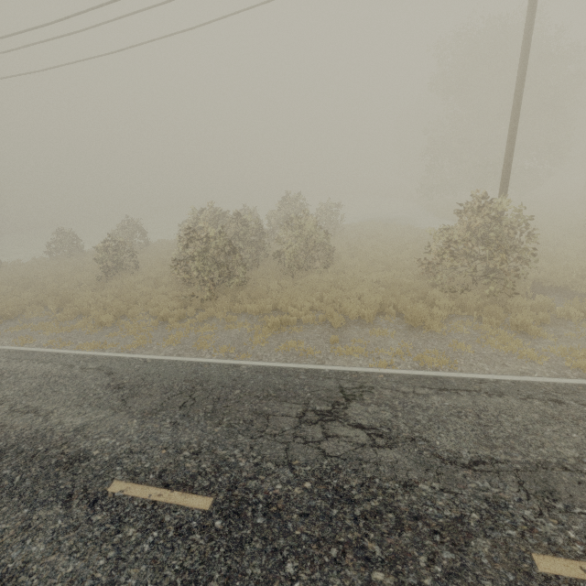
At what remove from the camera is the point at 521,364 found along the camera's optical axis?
700 cm

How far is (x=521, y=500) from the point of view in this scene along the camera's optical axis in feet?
13.1

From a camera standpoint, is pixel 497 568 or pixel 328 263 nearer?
pixel 497 568

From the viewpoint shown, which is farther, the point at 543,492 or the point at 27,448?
the point at 27,448

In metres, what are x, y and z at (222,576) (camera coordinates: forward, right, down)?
(3.49, -0.85, 3.38)

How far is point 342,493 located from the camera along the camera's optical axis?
428 cm

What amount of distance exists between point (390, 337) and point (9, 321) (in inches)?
603

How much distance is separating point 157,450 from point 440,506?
4.61 m

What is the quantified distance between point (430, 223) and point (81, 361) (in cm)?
2707

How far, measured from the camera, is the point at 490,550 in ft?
11.5

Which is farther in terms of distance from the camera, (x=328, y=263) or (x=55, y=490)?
(x=328, y=263)

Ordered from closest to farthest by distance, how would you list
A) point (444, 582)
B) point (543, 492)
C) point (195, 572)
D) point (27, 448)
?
point (444, 582), point (195, 572), point (543, 492), point (27, 448)

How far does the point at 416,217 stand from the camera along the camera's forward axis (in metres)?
30.3

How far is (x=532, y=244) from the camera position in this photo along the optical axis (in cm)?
1600

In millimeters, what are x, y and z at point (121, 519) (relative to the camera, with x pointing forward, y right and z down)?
(4195, -2458, 3245)

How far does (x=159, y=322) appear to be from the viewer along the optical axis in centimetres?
1102

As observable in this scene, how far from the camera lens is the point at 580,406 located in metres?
5.45

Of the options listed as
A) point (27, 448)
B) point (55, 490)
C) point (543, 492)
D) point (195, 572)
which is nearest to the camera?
point (195, 572)

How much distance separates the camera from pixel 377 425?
540 cm
